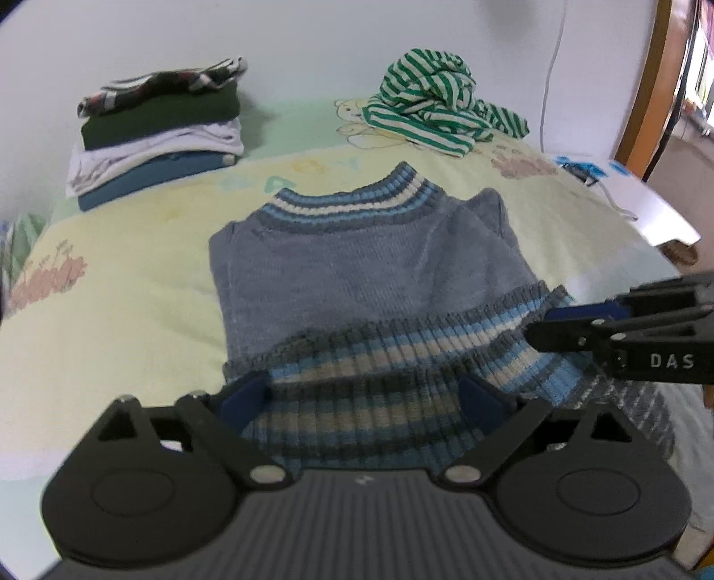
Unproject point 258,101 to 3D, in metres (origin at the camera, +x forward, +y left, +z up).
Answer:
(0.512, 0.203, 0.364)

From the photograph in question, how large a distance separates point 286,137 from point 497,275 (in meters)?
0.367

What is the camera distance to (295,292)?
20.7cm

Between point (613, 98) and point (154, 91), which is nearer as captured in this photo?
point (154, 91)

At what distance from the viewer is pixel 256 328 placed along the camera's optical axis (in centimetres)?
18.7

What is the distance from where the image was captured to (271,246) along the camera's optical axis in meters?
0.246

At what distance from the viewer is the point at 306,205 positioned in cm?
28.7

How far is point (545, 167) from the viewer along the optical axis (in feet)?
1.421

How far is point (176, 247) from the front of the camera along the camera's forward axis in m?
0.262

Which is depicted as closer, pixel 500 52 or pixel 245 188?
pixel 245 188

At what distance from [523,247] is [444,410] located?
20.5cm

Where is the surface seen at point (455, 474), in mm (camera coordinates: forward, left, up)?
(60, -18, -37)

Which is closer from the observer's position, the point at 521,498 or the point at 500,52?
the point at 521,498

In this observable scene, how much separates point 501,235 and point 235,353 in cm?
22.5

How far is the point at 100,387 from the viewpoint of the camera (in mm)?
165

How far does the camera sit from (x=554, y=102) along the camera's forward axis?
2.463 ft

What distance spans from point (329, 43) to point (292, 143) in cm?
26.3

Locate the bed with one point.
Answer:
(112, 285)

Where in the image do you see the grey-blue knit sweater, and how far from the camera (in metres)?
(357, 276), 0.235 metres
